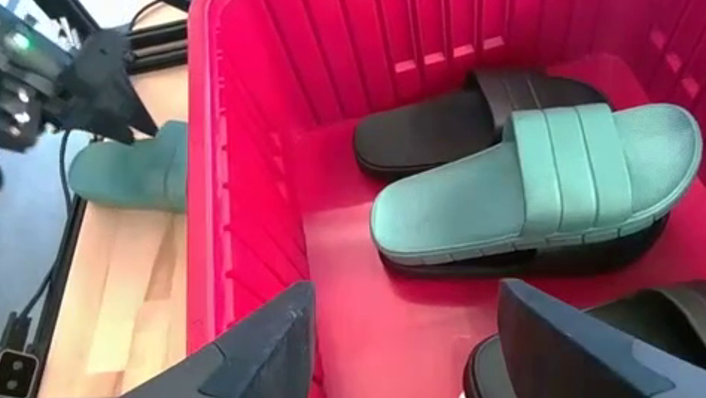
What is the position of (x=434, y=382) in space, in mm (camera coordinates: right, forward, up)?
(70, 409, -158)

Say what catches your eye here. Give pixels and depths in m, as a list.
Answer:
- green slide [551,172]: 0.344 m

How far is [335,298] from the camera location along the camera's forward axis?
46.9 cm

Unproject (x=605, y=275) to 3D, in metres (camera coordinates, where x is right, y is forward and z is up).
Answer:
(0.226, 0.423, -0.068)

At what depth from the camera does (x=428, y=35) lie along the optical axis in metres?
0.50

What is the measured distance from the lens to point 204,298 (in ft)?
0.89

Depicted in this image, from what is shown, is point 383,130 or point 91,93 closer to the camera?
point 91,93

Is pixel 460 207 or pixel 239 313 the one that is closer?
pixel 239 313

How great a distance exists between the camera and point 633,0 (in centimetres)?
48.3

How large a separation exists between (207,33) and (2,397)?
392mm

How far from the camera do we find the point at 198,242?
0.959 feet

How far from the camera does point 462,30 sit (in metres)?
0.50

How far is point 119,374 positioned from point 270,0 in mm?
389

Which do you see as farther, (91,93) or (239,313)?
(91,93)

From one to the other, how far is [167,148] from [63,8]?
259mm

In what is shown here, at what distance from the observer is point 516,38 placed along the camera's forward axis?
0.52m

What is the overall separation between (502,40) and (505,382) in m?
0.37

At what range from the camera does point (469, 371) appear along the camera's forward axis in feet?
0.99
